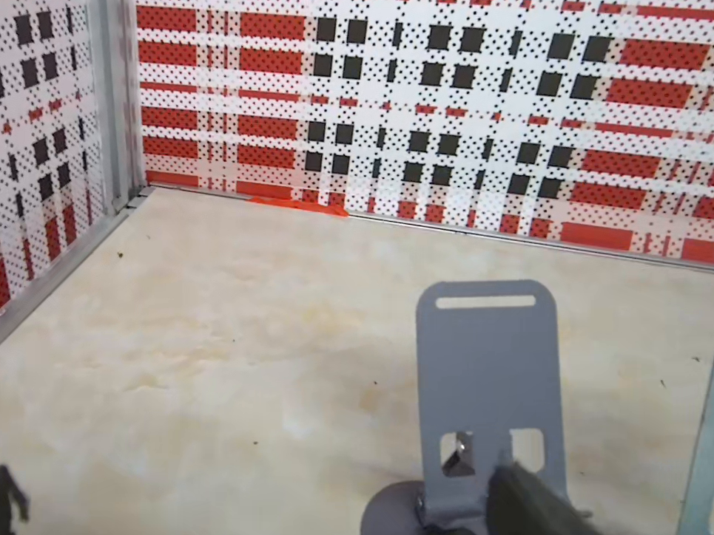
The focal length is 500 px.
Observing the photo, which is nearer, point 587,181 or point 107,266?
point 107,266

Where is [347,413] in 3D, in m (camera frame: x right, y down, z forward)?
(-0.009, 0.080, 0.315)

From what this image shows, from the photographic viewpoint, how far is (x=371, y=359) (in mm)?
358

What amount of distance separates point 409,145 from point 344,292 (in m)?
0.212

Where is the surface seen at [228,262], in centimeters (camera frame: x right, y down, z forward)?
(-11.3, -0.4, 42.3)

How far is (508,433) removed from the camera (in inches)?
8.57

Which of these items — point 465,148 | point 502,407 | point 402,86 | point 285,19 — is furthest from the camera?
point 465,148

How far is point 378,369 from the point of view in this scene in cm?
35.2

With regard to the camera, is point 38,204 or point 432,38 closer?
point 38,204

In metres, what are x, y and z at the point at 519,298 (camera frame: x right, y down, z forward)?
(0.061, 0.010, 0.220)

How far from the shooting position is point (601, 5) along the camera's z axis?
48.7cm

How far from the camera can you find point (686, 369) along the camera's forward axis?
408mm

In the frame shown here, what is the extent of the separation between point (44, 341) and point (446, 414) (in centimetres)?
26.3

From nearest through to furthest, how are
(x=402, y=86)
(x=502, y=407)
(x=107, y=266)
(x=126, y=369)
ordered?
(x=502, y=407), (x=126, y=369), (x=107, y=266), (x=402, y=86)

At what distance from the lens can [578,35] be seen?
50.0cm

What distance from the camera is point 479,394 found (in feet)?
0.700

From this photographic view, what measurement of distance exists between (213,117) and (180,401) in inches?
13.40

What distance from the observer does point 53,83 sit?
40.5 cm

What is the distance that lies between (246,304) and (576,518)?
313 mm

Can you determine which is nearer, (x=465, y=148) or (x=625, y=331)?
(x=625, y=331)

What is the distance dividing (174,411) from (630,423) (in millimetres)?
273

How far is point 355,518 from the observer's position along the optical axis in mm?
262

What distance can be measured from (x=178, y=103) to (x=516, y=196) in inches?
15.10
